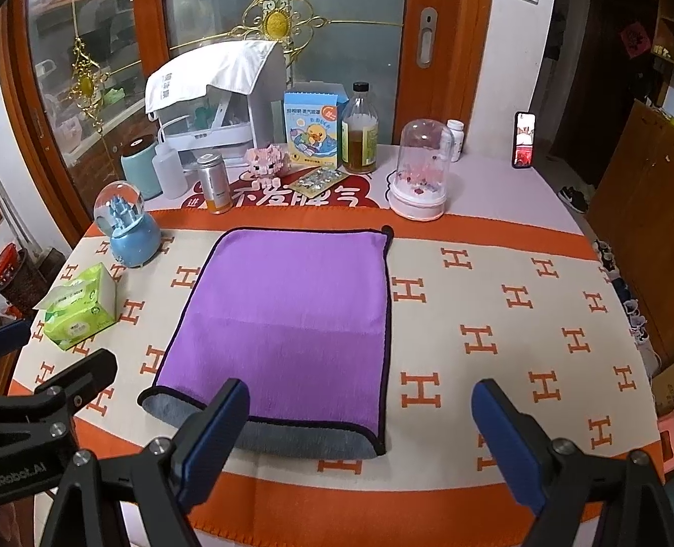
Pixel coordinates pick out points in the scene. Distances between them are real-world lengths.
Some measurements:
Prompt: Point (x=381, y=345) and point (x=440, y=498): distance? Roughly is fine.
Response: Taking depth into account, point (x=381, y=345) and point (x=440, y=498) are 20 cm apart.

Prompt: Compute the norm of the vector from point (x=200, y=121) to point (x=444, y=174). Roughly is fine.
Response: Taking depth into account, point (x=200, y=121) and point (x=444, y=174) are 56 cm apart.

Prompt: Please compute the straight-line distance between point (x=310, y=250) and point (x=339, y=220). Roughly is fine.
Response: Measured point to point, point (x=310, y=250) and point (x=339, y=220) are 9 cm apart.

Prompt: If you measured from the camera, would point (x=200, y=121) or point (x=310, y=250) be closer?
Response: Measured from the camera, the closer of point (x=200, y=121) and point (x=310, y=250) is point (x=310, y=250).

Prompt: What's the extra depth of point (x=529, y=169) beyond point (x=444, y=174)? Roughly is fine.
Response: The front-to-back separation from point (x=444, y=174) back to point (x=529, y=169) is 21 cm.

